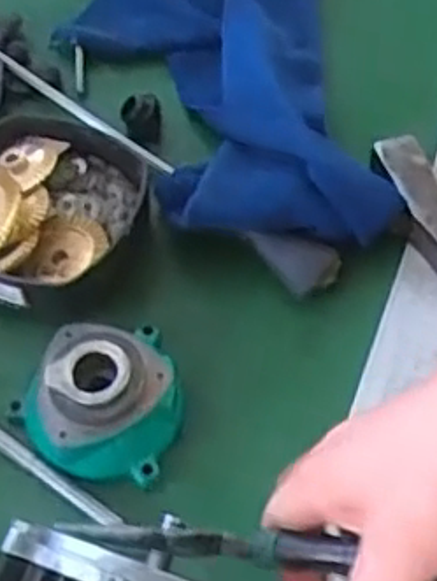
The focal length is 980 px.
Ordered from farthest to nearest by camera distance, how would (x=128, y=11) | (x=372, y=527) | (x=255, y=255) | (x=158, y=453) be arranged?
(x=128, y=11) > (x=255, y=255) > (x=158, y=453) > (x=372, y=527)

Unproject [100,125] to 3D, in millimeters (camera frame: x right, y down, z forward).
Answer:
(-91, -128, 758)

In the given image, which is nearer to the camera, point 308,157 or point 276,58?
point 308,157

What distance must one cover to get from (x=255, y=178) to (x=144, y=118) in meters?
0.135

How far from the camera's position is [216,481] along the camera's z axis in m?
0.631

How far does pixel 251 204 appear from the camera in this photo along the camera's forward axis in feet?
2.192

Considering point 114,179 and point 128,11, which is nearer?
point 114,179

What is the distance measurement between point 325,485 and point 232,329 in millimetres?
276

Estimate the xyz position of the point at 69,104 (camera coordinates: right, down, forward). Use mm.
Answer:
(-119, -149, 781)

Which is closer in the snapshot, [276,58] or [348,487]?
[348,487]

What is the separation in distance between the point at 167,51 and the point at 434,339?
0.335m

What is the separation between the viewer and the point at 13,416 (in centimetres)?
64.1

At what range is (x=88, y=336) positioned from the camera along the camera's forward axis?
62.4cm

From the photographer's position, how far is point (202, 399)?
0.652m

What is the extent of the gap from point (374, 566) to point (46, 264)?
1.180 ft

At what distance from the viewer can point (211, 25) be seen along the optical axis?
794 mm

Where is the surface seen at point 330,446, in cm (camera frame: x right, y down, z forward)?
(4.7, 6.4, 41.0)

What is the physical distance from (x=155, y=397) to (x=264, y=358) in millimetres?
87

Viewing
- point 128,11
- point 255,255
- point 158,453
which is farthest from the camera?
point 128,11

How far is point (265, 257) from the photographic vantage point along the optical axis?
0.688m

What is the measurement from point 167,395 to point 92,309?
10.6cm

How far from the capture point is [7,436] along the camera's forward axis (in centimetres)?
63.2

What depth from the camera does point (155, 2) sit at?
827mm
